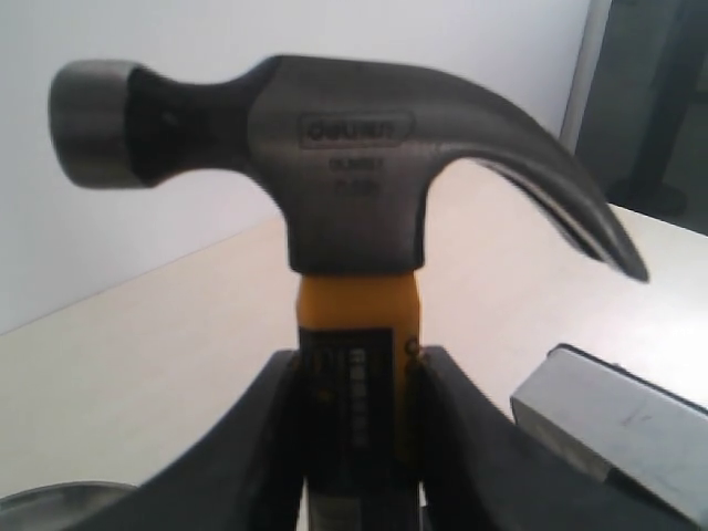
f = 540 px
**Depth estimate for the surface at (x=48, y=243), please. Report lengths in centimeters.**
56.4cm

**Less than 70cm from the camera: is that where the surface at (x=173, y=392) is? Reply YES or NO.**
YES

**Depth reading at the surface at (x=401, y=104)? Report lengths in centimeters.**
8.9cm

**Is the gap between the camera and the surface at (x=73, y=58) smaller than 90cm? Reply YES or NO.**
YES

